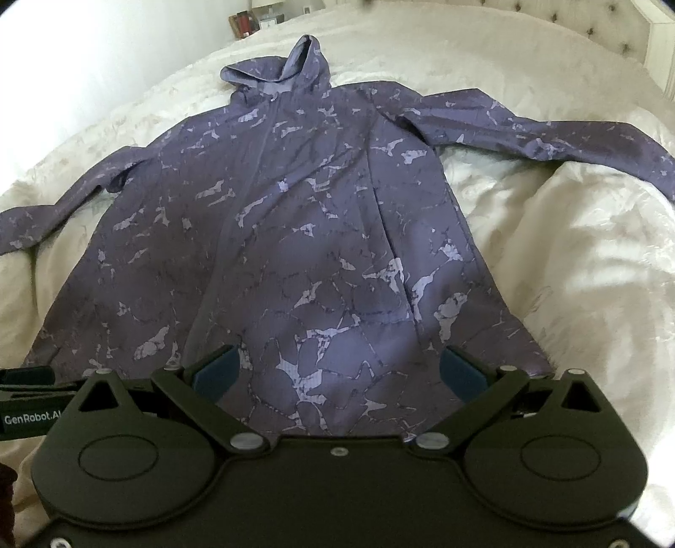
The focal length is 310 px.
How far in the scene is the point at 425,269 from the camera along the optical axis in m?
0.22

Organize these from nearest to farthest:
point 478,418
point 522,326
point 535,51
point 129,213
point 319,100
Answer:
point 478,418, point 522,326, point 129,213, point 319,100, point 535,51

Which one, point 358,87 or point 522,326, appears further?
point 358,87

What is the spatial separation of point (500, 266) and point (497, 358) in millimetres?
87

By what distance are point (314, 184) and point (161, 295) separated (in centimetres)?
18.4

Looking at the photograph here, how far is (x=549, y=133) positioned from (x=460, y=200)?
6.70 inches

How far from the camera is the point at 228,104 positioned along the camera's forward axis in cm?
52.7

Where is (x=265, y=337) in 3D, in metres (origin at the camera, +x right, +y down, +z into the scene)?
(-0.053, 0.039, 0.215)

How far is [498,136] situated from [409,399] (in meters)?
0.29

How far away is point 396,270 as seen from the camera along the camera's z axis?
0.22 meters

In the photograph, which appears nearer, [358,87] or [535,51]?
[358,87]

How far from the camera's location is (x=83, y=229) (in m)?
0.38

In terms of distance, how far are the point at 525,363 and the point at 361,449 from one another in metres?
0.15

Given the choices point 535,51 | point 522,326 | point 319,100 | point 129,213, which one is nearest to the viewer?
point 522,326

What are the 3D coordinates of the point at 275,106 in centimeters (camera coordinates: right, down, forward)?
(-10.9, -28.9, 45.4)

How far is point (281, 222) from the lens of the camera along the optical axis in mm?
277

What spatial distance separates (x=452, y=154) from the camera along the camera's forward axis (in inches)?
12.95

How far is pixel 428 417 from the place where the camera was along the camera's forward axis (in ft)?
0.55

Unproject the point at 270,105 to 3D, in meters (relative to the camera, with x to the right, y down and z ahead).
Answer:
(-0.119, -0.297, 0.461)

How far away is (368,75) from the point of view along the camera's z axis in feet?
1.71

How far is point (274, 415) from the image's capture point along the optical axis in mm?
184

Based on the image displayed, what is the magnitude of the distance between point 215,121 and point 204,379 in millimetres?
491

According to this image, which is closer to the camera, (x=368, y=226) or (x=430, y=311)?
(x=430, y=311)
